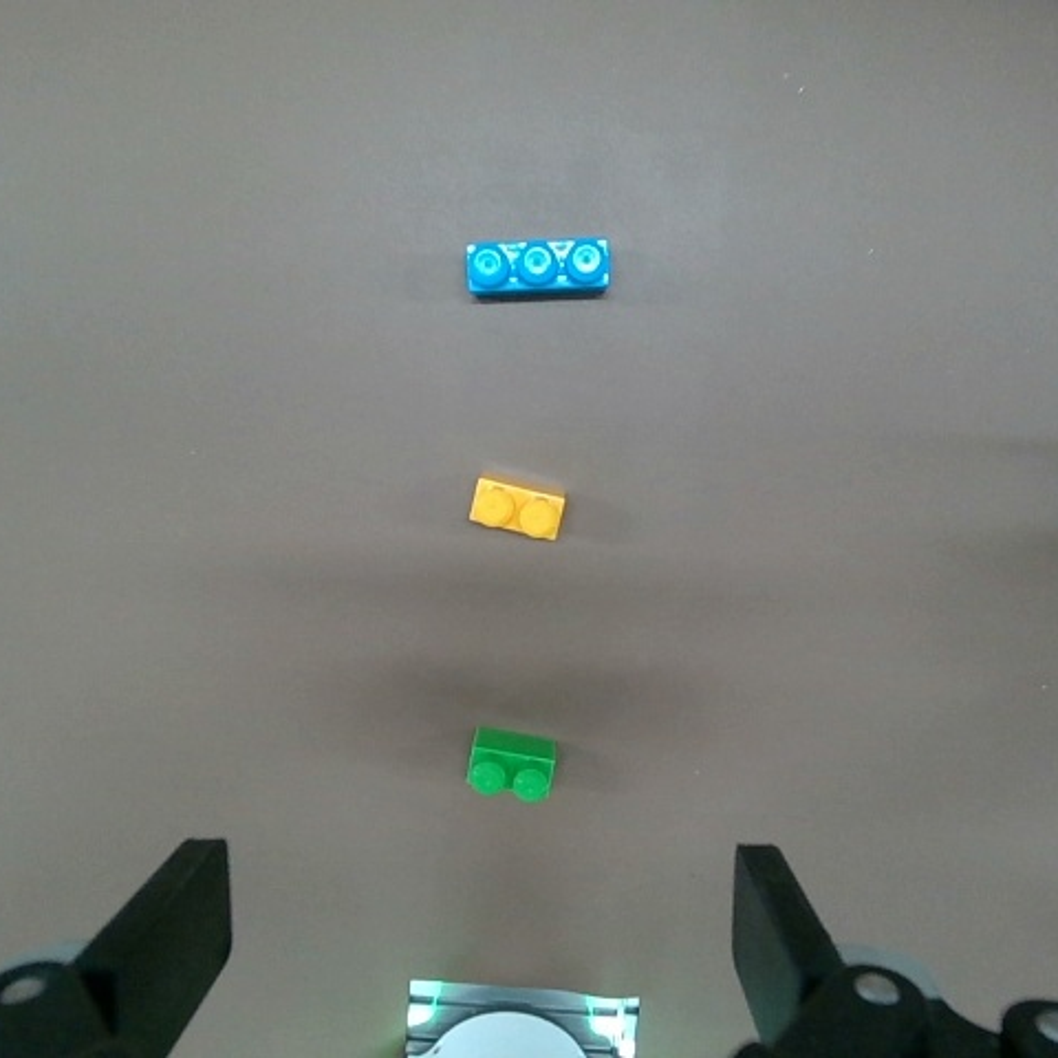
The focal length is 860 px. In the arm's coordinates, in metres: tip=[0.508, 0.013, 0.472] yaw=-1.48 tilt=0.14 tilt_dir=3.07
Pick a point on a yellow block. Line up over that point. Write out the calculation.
Yellow block: pixel (516, 508)
Spot straight below the gripper: (540, 475)
Offset right in the image ≈ -0.016 m
Offset up in the image ≈ -0.018 m
Image right, in the arm's axes = (cos(yaw), sin(yaw)) = (cos(-1.48), sin(-1.48)) = (0.091, -0.996)
Image up, in the arm's axes = (-sin(yaw), cos(yaw)) = (0.996, 0.091)
Move = offset right * image right + offset up * image up = -0.016 * (0.091, -0.996) + (-0.018) * (0.996, 0.091) = (-0.019, 0.014) m
Goal = tip + move = (0.508, 0.013) + (-0.019, 0.014) = (0.489, 0.027) m
Distance to move = sqrt((-0.019)^2 + 0.014^2) = 0.024 m
Lined up before moving (within 0.02 m)? 0.024 >= 0.02, so no
